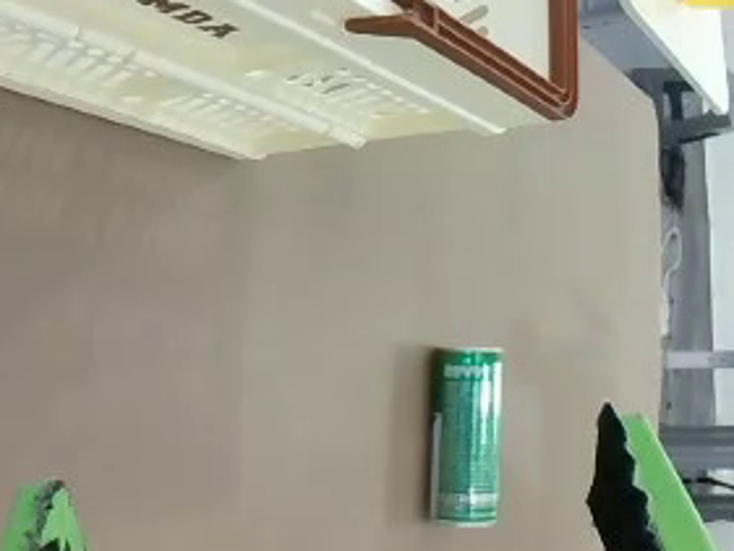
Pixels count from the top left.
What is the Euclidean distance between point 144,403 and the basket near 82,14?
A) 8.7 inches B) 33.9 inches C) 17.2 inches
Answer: A
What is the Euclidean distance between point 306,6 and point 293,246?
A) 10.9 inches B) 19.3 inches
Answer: A
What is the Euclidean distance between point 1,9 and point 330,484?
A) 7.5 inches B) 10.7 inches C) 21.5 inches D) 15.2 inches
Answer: D
